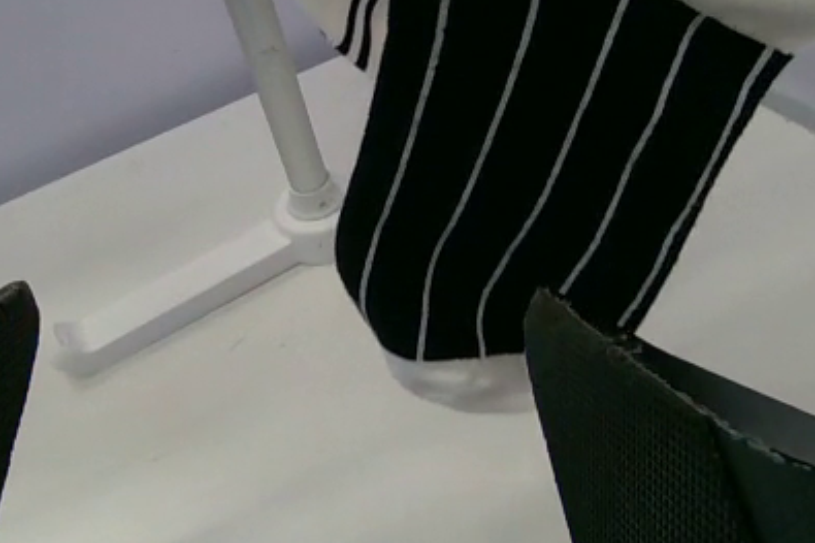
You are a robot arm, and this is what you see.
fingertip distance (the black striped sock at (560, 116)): 3 in
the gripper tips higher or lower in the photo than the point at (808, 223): lower
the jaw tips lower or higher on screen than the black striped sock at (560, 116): lower
